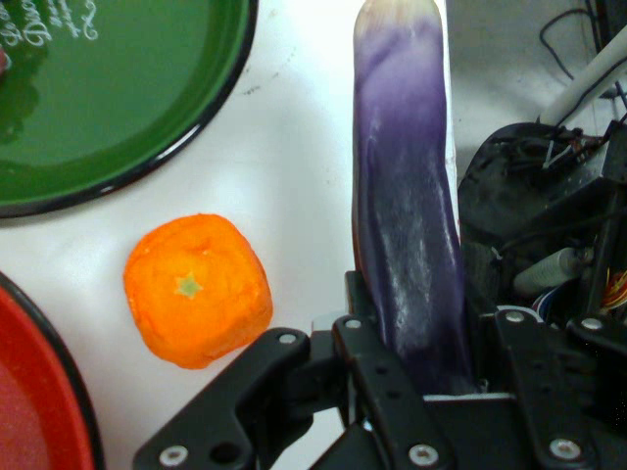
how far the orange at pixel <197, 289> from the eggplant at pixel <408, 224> 0.09 m
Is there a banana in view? No, there isn't.
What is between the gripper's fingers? A purple eggplant.
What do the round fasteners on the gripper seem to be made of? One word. Metal
